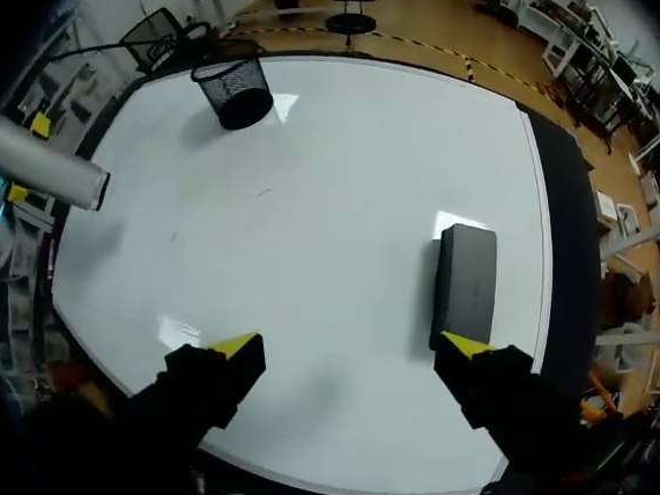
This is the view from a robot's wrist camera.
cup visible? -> yes
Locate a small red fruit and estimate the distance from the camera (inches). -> no small red fruit in this image
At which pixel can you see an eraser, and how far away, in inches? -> x=467, y=285, 6.8 in
